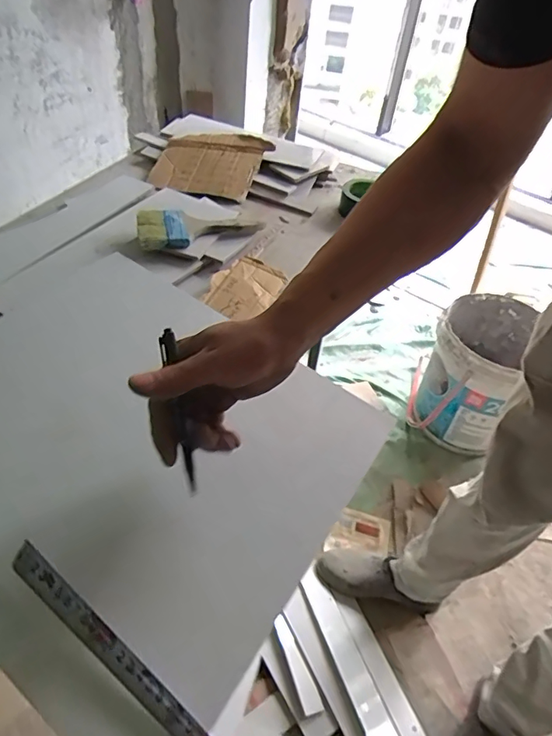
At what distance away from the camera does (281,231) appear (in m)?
0.848

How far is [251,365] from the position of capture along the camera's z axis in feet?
1.359

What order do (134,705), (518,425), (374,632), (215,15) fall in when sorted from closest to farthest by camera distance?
(134,705), (518,425), (374,632), (215,15)

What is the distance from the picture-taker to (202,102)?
141.0 cm

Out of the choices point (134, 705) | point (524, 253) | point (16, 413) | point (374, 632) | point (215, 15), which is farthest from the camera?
point (524, 253)

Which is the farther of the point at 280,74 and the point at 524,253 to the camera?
the point at 524,253

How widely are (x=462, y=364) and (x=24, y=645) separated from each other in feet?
3.579

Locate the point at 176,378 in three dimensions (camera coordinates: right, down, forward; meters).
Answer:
(-0.080, 0.007, 0.391)

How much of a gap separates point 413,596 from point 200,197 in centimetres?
93.4

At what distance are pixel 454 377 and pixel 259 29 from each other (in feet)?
3.683

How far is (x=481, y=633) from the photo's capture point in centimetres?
114.3

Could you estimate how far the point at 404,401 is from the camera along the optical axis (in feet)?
5.190

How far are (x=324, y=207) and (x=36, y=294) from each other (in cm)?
55.1

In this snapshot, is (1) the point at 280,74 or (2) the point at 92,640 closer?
(2) the point at 92,640

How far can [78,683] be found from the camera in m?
0.387

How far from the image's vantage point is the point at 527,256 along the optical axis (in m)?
2.303

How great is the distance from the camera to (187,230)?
73.6cm

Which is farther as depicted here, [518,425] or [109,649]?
[518,425]

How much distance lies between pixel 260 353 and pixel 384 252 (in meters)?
0.148

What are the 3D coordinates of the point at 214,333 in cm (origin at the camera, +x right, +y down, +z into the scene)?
(-5.3, -3.1, 41.6)

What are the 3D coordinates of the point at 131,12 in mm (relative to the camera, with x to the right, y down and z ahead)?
(-366, -902, 1136)

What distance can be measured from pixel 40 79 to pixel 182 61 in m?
0.470

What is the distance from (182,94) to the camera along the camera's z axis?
140.1 centimetres
